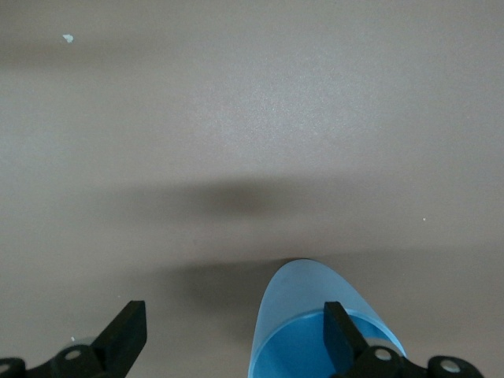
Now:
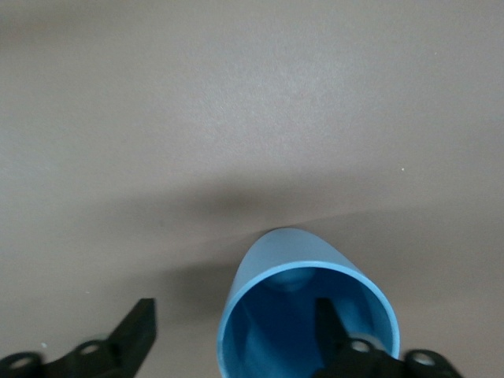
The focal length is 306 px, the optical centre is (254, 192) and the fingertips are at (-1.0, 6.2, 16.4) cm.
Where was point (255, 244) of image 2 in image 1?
[274, 277]
